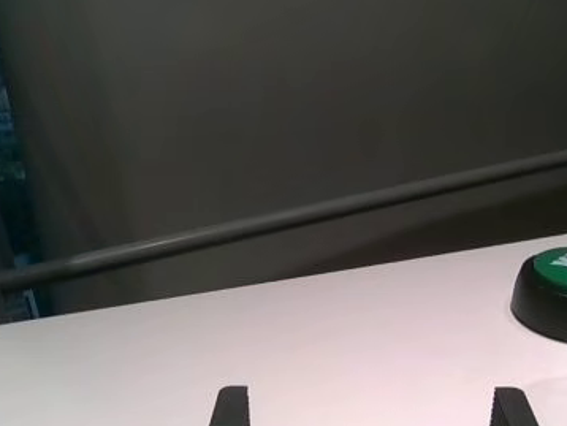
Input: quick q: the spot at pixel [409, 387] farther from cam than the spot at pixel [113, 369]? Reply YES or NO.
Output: NO
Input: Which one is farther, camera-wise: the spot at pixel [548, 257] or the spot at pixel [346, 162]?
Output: the spot at pixel [346, 162]
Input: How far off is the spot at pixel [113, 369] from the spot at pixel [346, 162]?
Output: 22.1 inches
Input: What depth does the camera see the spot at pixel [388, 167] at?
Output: 35.8 inches
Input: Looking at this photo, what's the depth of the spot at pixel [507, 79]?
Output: 36.4 inches
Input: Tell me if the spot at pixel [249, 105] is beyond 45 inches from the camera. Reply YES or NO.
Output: NO
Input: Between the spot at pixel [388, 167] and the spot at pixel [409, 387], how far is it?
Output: 23.8 inches
